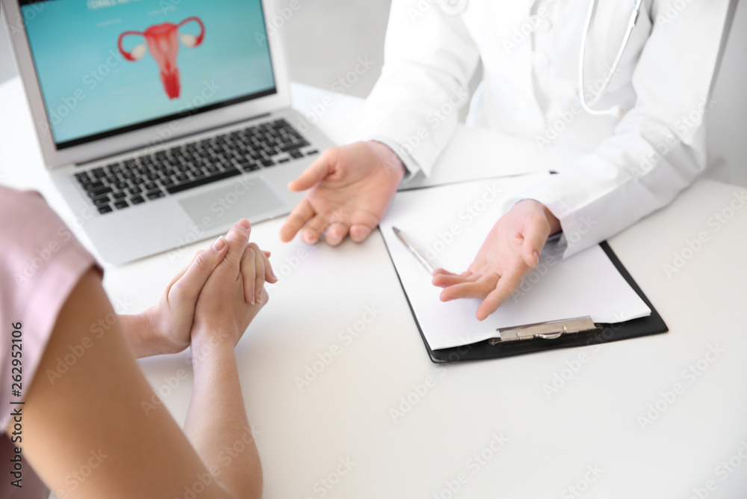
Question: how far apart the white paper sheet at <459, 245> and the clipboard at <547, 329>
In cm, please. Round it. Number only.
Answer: 16

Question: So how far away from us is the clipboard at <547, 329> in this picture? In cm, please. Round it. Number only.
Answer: 88

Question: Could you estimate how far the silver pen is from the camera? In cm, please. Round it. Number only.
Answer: 99

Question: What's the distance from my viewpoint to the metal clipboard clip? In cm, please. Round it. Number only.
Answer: 88

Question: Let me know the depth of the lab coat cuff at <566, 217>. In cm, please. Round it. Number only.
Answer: 99

